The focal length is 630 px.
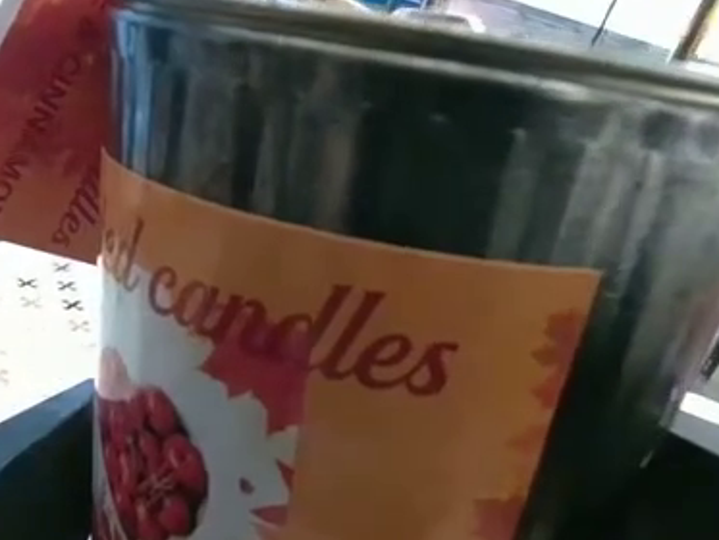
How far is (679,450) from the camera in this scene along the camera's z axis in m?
0.083

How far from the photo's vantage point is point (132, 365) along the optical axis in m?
0.063

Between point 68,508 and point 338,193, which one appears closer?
point 338,193

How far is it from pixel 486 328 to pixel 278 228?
0.75 inches

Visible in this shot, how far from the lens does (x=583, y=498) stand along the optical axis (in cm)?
6.6

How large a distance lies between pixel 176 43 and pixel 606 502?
2.48 inches

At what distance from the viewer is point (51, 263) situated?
0.618ft

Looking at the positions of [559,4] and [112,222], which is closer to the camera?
[112,222]

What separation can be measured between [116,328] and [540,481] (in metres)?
0.046

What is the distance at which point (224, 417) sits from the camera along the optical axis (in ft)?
0.189

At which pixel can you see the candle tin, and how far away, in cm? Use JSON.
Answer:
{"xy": [398, 313], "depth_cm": 5.2}

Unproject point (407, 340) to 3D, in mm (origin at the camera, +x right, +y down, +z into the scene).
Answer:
(4, 6, 52)

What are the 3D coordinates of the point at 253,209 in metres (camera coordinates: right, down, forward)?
(-0.009, -0.005, 0.052)

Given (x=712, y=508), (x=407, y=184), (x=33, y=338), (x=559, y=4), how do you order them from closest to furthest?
1. (x=407, y=184)
2. (x=712, y=508)
3. (x=33, y=338)
4. (x=559, y=4)

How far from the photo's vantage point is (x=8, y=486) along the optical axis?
67 mm

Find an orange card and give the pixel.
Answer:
(22, 103)

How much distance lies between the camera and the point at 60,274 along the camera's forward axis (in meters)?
0.184

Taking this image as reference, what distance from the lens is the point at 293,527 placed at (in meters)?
0.058
